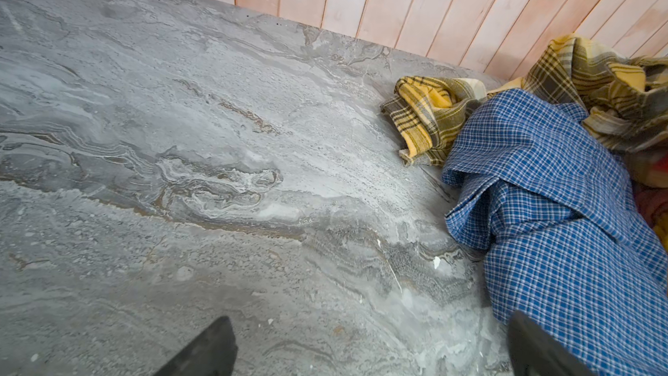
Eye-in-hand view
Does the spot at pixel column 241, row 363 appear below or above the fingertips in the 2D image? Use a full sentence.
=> The spot at pixel column 241, row 363 appears below the fingertips in the 2D image.
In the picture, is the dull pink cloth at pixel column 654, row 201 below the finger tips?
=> No.
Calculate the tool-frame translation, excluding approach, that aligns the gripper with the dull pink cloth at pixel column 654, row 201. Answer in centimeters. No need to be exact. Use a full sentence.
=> To center the dull pink cloth at pixel column 654, row 201 on the tool axis, the gripper moves 33 cm right and 8 cm down.
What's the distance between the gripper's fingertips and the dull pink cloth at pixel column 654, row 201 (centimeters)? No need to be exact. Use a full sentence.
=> The distance from the fingertips to the dull pink cloth at pixel column 654, row 201 is 40 cm.
